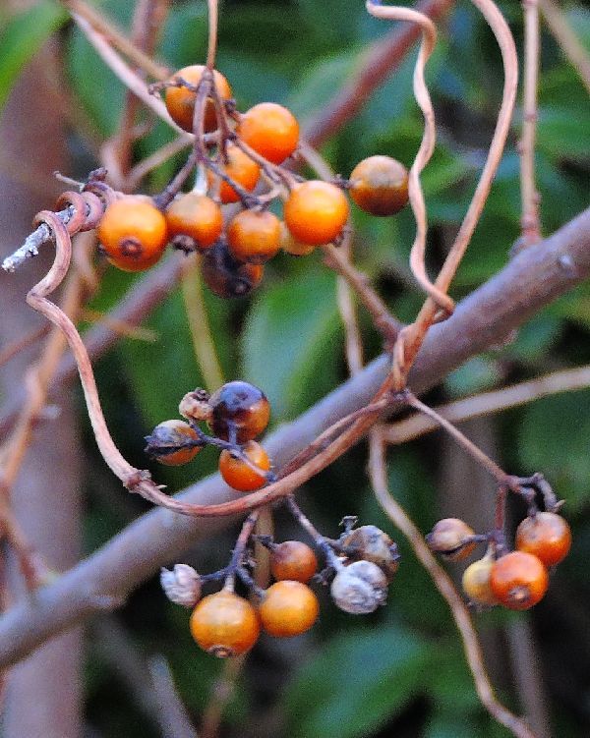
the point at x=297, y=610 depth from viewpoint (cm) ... 17
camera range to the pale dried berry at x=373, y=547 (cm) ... 17
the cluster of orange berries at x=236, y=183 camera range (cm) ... 18
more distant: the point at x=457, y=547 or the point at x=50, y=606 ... point at x=50, y=606
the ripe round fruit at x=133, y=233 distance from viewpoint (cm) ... 17
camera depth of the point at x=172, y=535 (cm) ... 24
